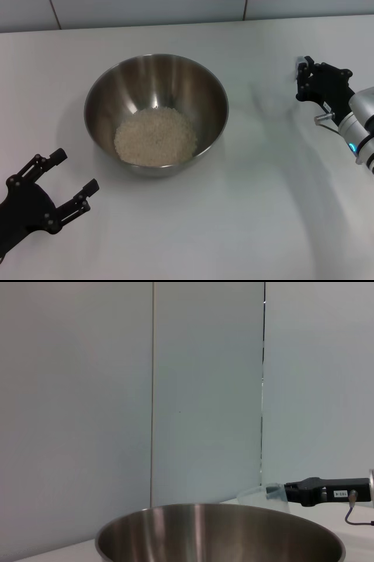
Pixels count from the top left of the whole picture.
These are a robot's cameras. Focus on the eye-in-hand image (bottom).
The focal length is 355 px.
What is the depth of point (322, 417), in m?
0.83
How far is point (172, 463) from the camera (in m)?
0.70
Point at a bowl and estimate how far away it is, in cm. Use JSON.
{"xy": [216, 533], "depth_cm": 42.3}
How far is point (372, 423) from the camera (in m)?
0.76
